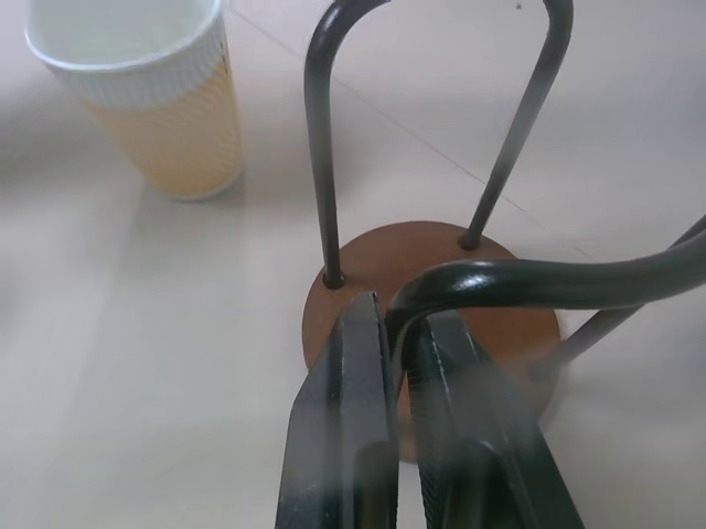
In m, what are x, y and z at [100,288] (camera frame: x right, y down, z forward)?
(-0.119, 0.011, 0.209)

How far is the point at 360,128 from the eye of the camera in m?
0.259

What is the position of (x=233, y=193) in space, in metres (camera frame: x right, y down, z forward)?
(-0.062, -0.039, 0.237)

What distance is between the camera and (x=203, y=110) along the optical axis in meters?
0.187

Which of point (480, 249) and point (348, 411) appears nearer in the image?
point (348, 411)

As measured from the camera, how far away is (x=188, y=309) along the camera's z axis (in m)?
0.203

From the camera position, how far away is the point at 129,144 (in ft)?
0.654

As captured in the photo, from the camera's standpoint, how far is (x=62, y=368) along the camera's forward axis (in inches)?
7.46

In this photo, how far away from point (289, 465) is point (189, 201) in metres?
0.202

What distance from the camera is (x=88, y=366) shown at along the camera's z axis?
0.190 meters

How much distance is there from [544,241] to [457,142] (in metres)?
0.078

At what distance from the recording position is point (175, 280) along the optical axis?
0.211 metres

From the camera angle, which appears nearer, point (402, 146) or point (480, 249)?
point (480, 249)

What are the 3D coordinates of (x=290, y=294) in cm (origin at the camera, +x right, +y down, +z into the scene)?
(-2.6, 1.4, 20.4)

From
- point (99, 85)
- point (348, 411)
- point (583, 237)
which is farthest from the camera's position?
point (583, 237)

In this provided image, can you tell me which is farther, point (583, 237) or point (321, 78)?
point (583, 237)

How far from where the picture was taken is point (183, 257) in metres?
0.218

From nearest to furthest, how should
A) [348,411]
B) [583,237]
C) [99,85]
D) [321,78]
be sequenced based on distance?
[348,411] < [321,78] < [99,85] < [583,237]

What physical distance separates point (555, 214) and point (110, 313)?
0.733 ft

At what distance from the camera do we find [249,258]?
0.216 meters

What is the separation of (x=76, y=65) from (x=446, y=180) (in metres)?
0.175

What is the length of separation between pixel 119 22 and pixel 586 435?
26.5 centimetres

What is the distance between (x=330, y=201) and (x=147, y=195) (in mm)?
142
